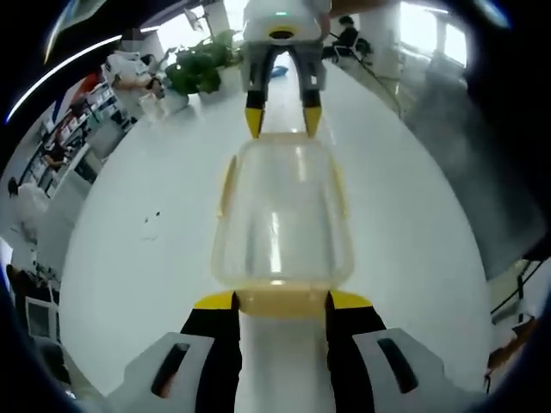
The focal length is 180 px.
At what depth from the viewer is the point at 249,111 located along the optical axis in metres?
0.202

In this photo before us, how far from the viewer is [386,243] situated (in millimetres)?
217

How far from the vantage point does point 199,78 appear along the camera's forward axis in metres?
0.492

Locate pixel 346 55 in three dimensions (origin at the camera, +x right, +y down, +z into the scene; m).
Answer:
(1.006, -2.305, 1.936)

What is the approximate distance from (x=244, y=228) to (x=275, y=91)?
21.44 inches

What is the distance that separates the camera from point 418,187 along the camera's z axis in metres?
0.257

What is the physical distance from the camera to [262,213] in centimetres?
21.0

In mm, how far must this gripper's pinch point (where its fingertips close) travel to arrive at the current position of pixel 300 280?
55

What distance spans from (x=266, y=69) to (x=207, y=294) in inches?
11.80

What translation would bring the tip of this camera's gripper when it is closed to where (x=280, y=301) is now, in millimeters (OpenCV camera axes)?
(2, 13, -15)

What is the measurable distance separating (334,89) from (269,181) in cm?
50.4

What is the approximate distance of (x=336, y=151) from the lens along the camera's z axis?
327mm

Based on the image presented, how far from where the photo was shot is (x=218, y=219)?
276mm

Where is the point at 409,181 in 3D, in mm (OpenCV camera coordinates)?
(232, -45, 267)

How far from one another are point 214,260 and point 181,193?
17.0 cm

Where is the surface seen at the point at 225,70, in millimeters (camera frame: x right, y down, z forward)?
(-205, -496, 511)

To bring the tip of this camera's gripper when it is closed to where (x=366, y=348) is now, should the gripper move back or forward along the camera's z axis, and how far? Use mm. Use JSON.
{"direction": "back", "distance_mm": 78}

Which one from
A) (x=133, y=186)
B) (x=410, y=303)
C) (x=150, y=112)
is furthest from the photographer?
(x=150, y=112)

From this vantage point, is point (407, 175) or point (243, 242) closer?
point (243, 242)

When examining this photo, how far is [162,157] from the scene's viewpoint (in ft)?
1.382

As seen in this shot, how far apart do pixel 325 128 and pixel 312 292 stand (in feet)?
1.181

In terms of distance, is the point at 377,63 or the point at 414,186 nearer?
the point at 414,186

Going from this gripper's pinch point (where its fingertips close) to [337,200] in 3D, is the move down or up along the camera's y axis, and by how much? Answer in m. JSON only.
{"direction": "up", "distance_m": 0.058}

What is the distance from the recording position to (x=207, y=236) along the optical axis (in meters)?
0.263

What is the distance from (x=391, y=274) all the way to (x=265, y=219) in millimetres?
177

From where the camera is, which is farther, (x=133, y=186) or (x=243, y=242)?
(x=133, y=186)

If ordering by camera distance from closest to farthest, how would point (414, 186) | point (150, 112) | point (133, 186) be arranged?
point (414, 186)
point (133, 186)
point (150, 112)
